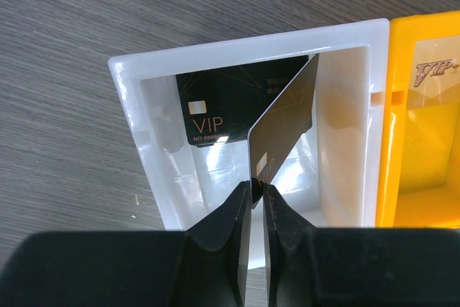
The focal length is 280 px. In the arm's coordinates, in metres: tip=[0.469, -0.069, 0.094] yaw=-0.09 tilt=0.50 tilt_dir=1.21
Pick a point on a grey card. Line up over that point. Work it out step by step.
Grey card: pixel (283, 121)
Where the gripper would land: (242, 144)
Error right in the picture ≈ 0.017 m
Error up in the picture ≈ 0.033 m
Picture right, in the arm's axes = (cos(yaw), sin(yaw)) = (cos(-0.09), sin(-0.09)) = (0.996, -0.090)
Picture up, in the arm's axes = (-sin(yaw), cos(yaw)) = (0.090, 0.996)
Move = error right * picture right + error up * picture up = 0.017 * (0.996, -0.090) + 0.033 * (0.090, 0.996) = (0.020, 0.031) m
Goal = tip + move = (0.469, -0.069) + (0.020, 0.031) = (0.489, -0.038) m
Length of the move = sqrt(0.020^2 + 0.031^2) = 0.037 m
Already lined up (within 0.02 m)? 0.037 >= 0.02, so no
